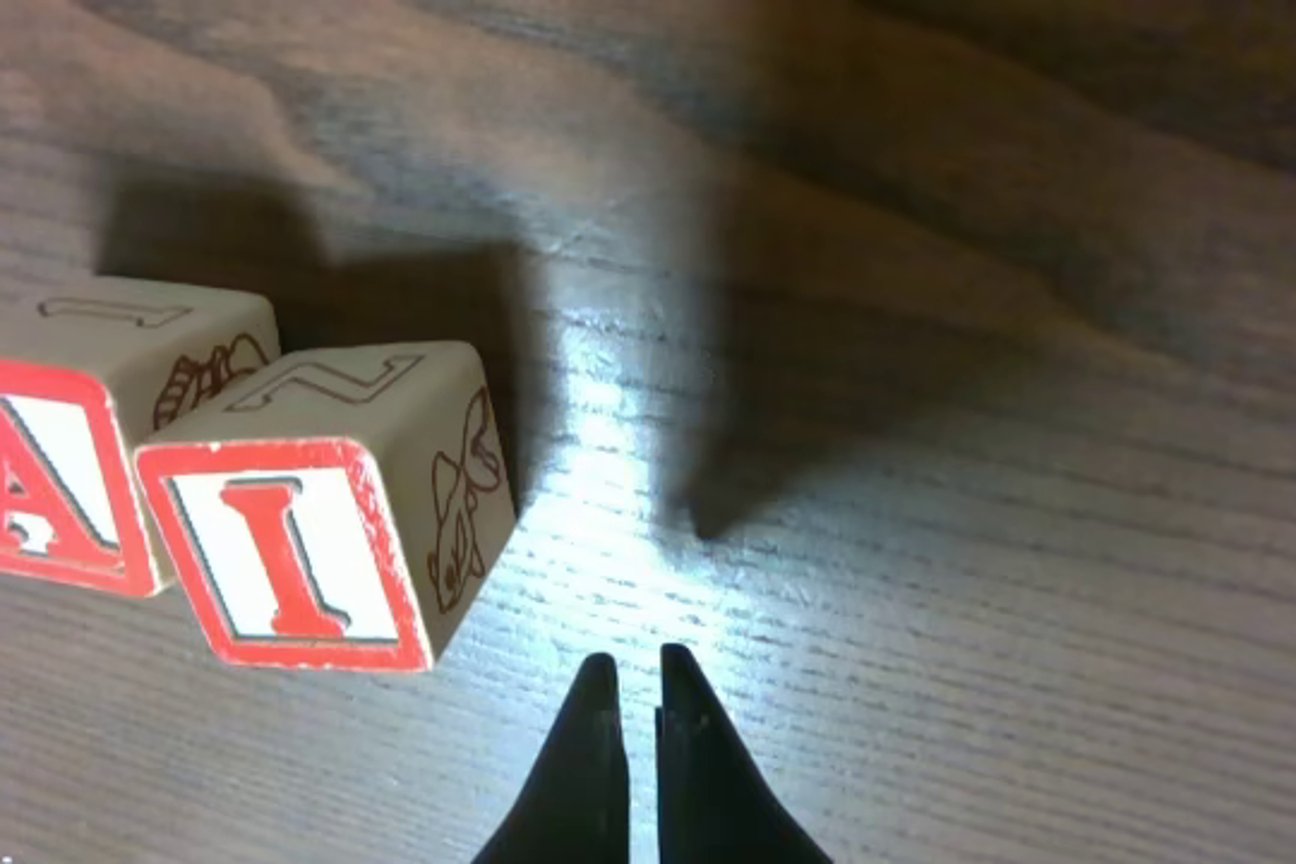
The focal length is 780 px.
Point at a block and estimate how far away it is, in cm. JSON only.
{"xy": [34, 387], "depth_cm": 8.4}
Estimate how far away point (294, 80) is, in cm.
9.2
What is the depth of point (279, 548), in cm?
8.5
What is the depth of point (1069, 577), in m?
0.099
